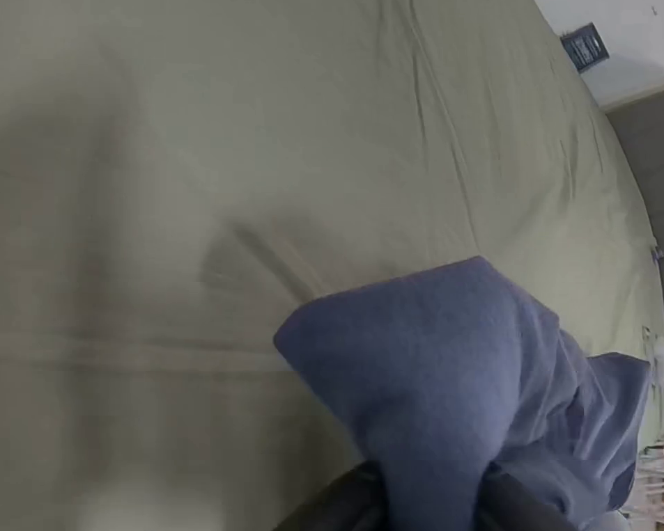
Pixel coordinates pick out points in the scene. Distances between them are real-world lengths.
Between the spot at pixel 652,312 and the spot at pixel 393,377, what's the distance? Answer: 101.1cm
whats closer to the camera the spot at pixel 428,1 or the spot at pixel 652,312 Answer: The spot at pixel 428,1
Does the camera see the spot at pixel 659,218 at a greater distance than the spot at pixel 553,59? Answer: Yes
At what distance from the camera does the spot at pixel 527,287 appear? Answer: 26.7cm
What is the Euclidean distance between the spot at pixel 580,54 and the spot at pixel 527,287? Answer: 124.9cm
Which is nearer to the camera, would you say: the spot at pixel 393,377 or the spot at pixel 580,54? Answer: The spot at pixel 393,377
